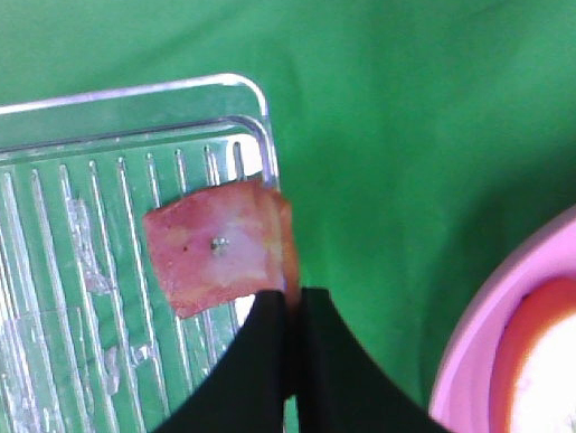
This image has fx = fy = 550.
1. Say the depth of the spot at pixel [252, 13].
about 0.188 m
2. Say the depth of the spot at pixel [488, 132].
about 0.191 m
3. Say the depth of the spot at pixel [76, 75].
about 0.197 m
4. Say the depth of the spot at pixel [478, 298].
about 0.177 m
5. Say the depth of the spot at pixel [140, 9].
about 0.191 m
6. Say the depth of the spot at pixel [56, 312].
about 0.217 m
